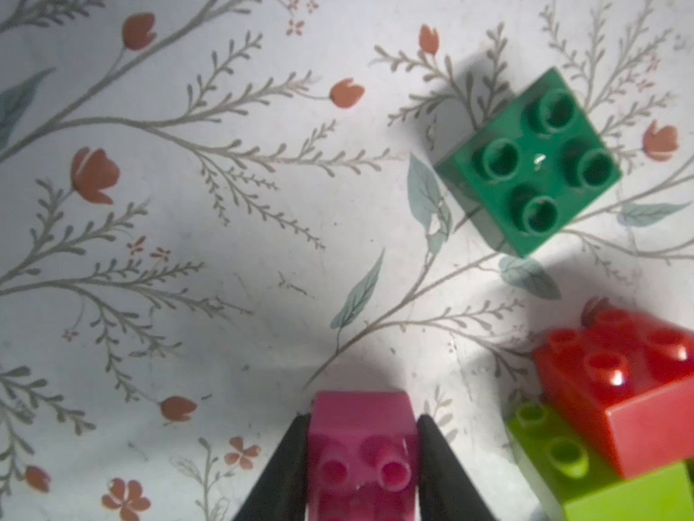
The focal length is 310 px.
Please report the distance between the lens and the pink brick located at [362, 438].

around 82 mm

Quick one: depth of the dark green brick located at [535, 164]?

around 74 mm

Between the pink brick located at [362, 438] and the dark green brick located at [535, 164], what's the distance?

around 80 mm

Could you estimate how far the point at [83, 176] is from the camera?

around 96 mm

